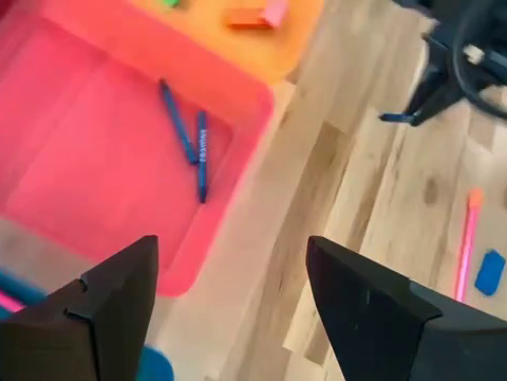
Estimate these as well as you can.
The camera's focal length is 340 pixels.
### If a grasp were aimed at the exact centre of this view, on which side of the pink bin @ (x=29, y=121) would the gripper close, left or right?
Right

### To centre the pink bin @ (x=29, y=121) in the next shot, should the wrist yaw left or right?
Left

